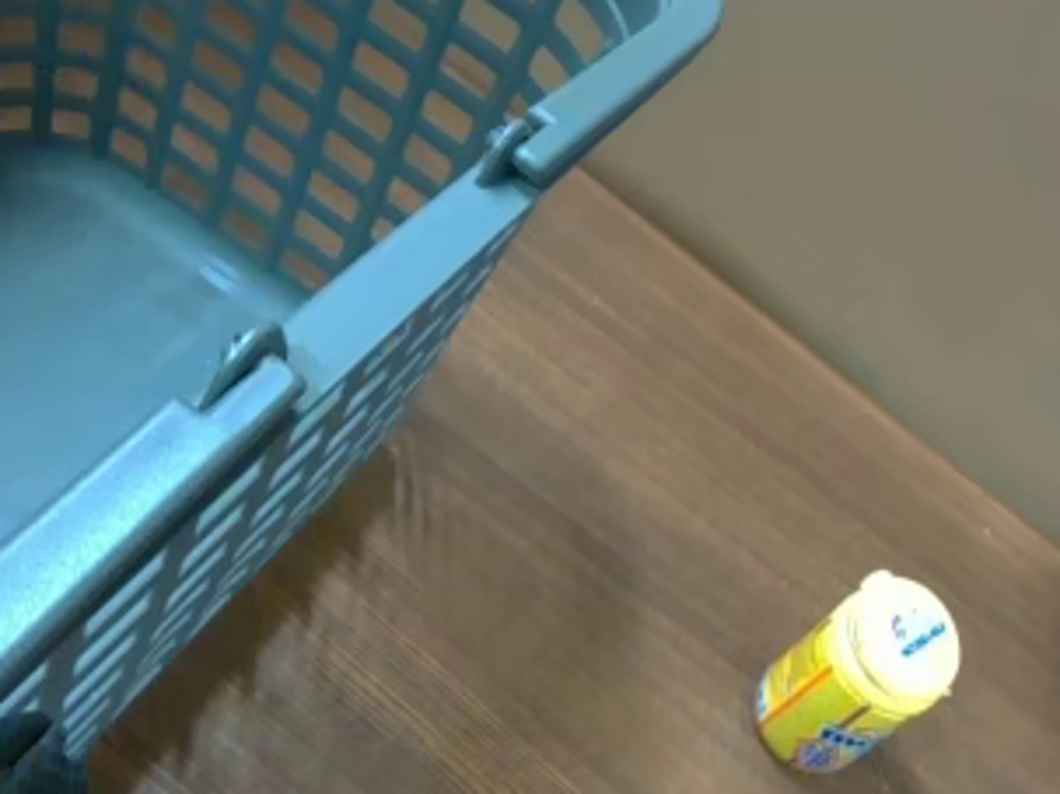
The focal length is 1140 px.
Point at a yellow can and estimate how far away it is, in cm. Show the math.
Position in the image: (869, 669)
Edges: (814, 630), (899, 723)
Apparent span = √((899 − 814)² + (723 − 630)²) = 126 px
Real span ≈ 5.2 cm
Distance = focal length × real span / apparent span = 1140 × 5.2 / 126 = 47.0 cm
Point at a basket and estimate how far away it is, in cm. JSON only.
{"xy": [82, 54], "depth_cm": 50.4}
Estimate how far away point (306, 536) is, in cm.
50.0
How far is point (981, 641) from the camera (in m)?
0.64
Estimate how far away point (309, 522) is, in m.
0.50
